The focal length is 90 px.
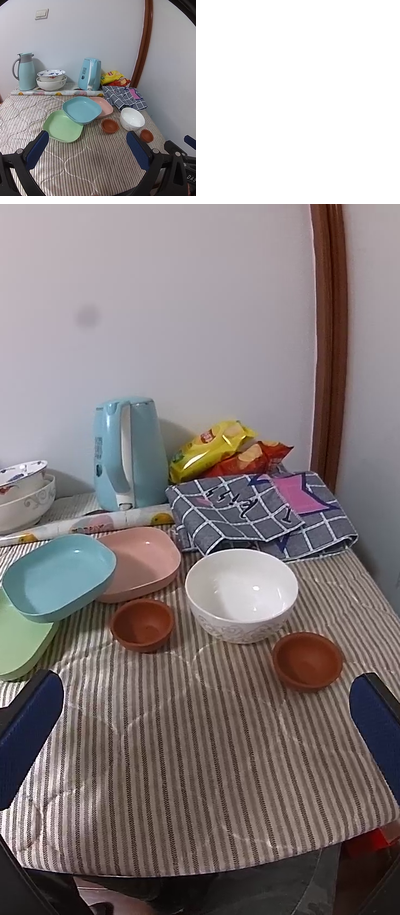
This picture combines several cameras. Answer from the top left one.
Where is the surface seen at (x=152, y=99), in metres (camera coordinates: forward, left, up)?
(0.642, -0.431, -0.008)

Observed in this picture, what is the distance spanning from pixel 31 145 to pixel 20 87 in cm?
58.7

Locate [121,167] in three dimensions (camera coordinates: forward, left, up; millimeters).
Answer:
(238, -85, -228)

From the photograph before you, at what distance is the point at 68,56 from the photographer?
0.583m

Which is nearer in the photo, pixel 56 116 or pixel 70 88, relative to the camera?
pixel 56 116

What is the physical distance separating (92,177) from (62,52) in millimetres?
693

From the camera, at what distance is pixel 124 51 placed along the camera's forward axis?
67.0cm

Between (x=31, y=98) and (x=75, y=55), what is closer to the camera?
(x=31, y=98)

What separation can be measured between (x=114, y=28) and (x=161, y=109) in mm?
683

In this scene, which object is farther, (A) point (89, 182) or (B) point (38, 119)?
(B) point (38, 119)

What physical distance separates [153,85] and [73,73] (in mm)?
625

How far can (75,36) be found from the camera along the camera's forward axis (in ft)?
1.700

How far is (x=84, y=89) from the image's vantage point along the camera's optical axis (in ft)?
1.902

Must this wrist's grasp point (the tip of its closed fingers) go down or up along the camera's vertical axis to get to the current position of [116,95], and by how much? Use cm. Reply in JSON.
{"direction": "up", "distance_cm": 5.8}

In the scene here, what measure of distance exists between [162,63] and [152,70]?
111 millimetres

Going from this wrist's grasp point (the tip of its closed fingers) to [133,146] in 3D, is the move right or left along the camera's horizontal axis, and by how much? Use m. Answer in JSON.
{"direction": "right", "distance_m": 0.055}

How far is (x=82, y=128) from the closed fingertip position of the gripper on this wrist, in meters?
0.241

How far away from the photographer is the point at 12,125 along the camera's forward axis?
252 millimetres

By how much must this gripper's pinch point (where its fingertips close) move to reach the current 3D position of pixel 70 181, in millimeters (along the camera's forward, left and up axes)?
(44, 56, -187)

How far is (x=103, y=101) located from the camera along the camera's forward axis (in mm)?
504

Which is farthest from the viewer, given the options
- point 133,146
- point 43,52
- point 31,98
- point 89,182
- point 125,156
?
point 43,52

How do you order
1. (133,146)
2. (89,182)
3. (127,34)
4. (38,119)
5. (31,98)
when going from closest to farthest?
(133,146)
(89,182)
(38,119)
(31,98)
(127,34)

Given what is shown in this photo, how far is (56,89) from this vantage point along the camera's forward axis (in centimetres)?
49.1

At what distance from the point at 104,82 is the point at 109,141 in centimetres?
41.8

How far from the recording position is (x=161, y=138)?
0.376 metres

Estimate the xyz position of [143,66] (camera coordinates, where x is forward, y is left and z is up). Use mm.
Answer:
(719, -401, 277)

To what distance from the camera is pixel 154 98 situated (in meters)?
0.621
